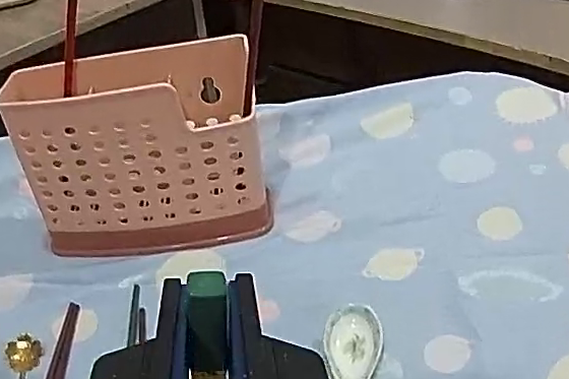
The pink perforated holder at pixel (146, 161): how wide in m?
Answer: about 0.181 metres
What depth does the camera see the pink perforated holder at pixel (146, 161) at in m?
Answer: about 0.457 metres
